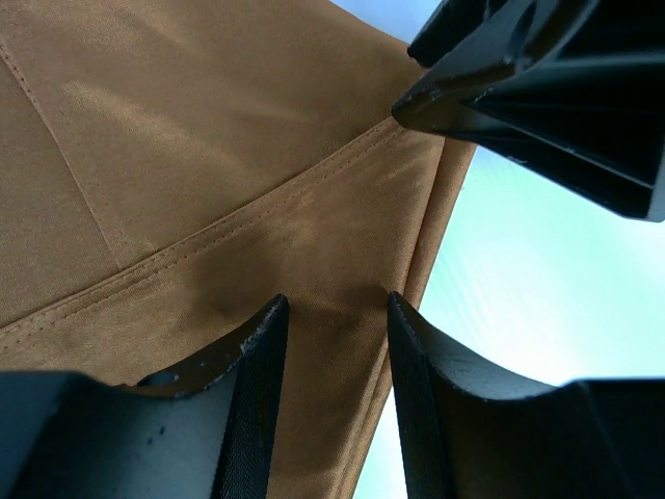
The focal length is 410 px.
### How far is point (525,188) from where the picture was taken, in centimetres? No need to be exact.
19

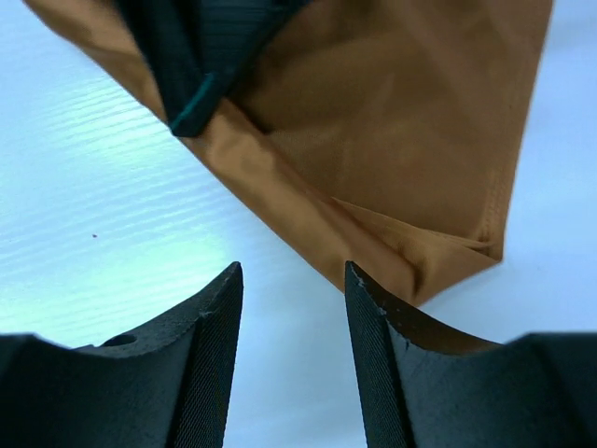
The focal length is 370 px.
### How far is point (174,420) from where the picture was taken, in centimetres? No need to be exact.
7

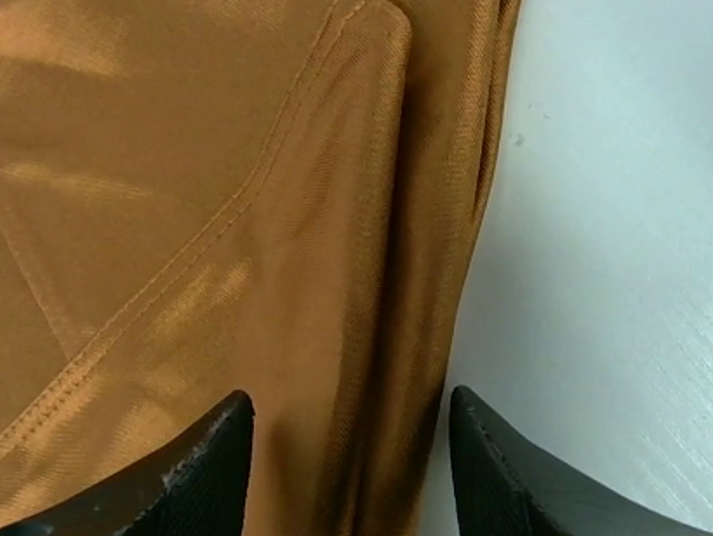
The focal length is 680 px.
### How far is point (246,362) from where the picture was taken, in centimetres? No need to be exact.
16

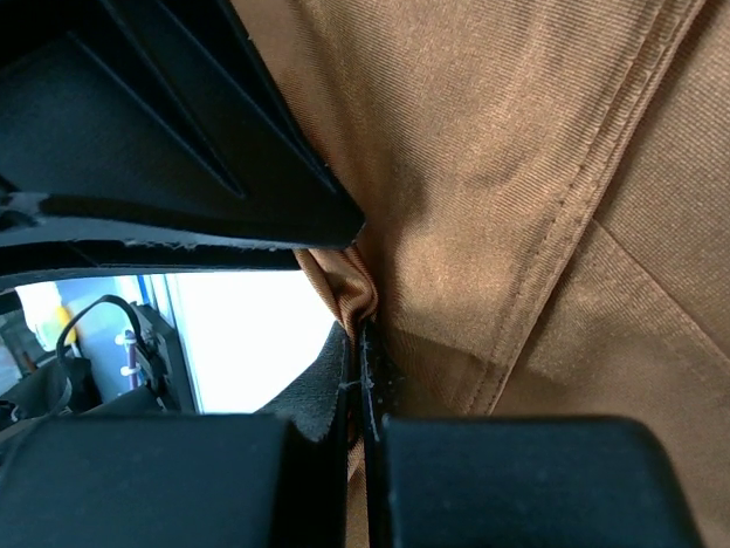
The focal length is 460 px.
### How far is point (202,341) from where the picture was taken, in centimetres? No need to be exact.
29

